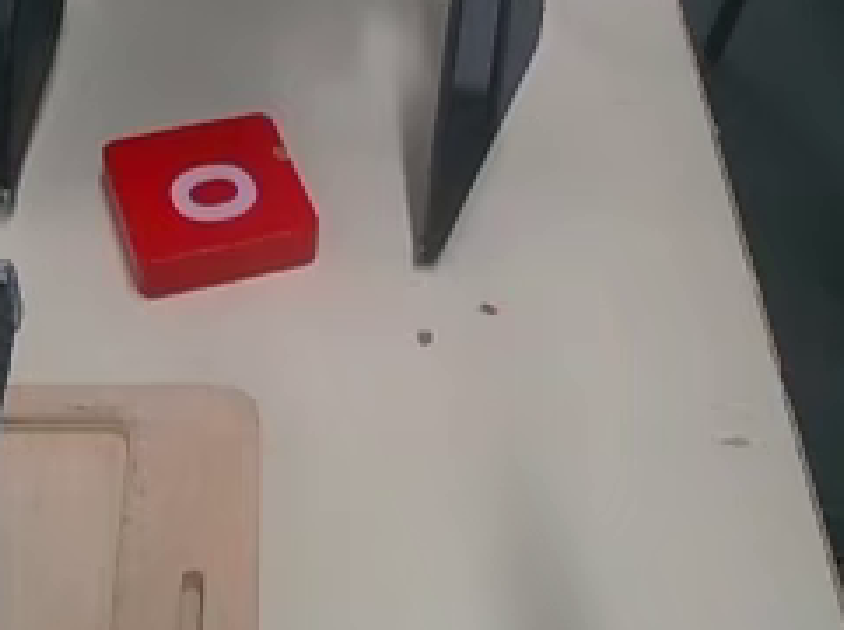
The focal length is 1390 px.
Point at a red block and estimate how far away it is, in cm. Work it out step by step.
Location: (208, 194)
Edges: (121, 222), (299, 184)
Apparent span = √((299 − 121)² + (222 − 184)²) = 182 px
Actual span ≈ 3.0 cm
Depth = focal length × actual span / apparent span = 1390 × 3.0 / 182 = 22.9 cm
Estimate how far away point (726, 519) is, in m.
0.200
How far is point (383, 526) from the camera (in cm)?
19.5
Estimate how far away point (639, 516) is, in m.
0.200
